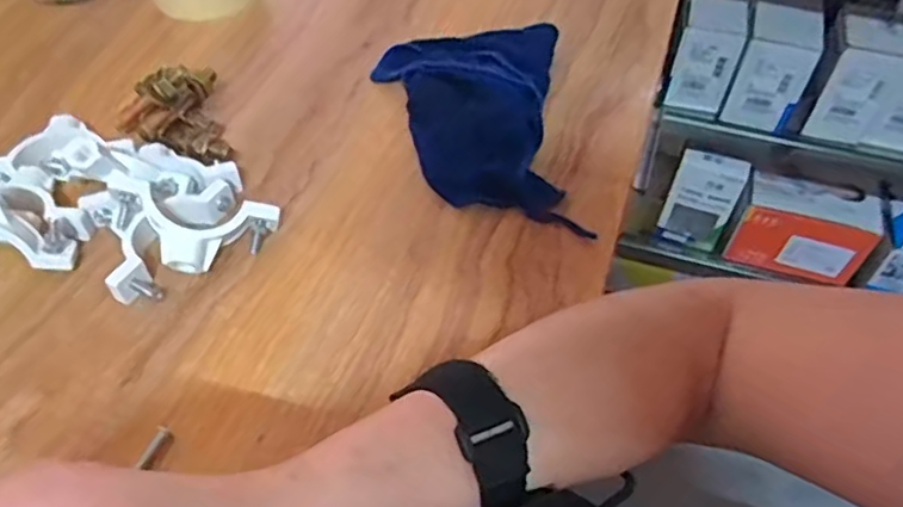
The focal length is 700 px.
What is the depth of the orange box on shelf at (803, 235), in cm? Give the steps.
Edges: (742, 211), (878, 244)
Physical span: about 18.6 cm
Apparent span = sqrt((878 - 742)^2 + (244 - 211)^2) = 140 px
Distance = focal length * physical span / apparent span = 700 * 18.6 / 140 = 93.0 cm
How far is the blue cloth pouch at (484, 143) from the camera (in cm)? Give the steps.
Edges: (540, 23), (581, 237)
Physical span: about 13.8 cm
Apparent span = sqrt((581 - 540)^2 + (237 - 23)^2) = 218 px
Distance = focal length * physical span / apparent span = 700 * 13.8 / 218 = 44.3 cm
